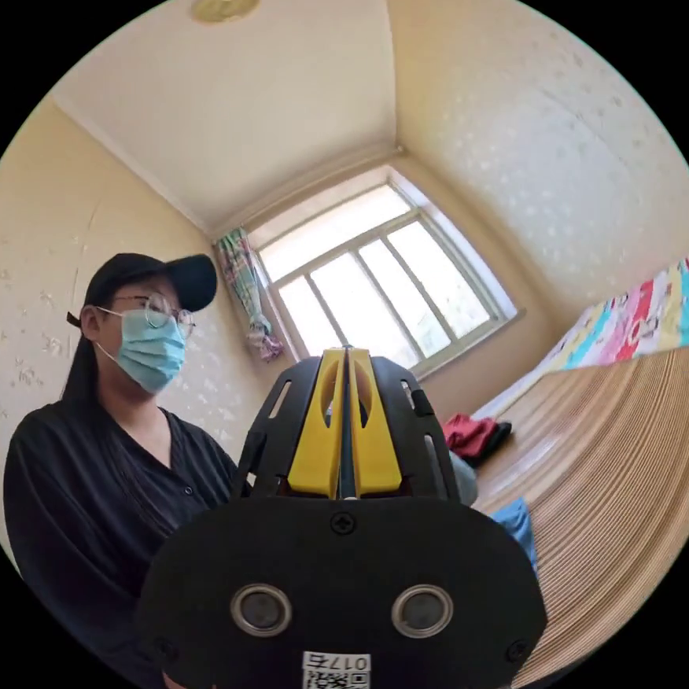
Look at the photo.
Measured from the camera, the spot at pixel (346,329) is 2.13 m away.
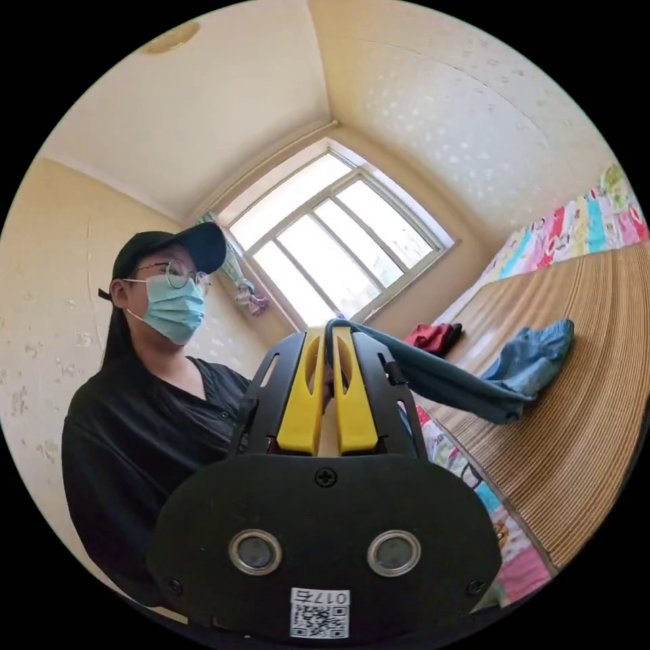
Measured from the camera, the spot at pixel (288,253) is 2.14 m away.
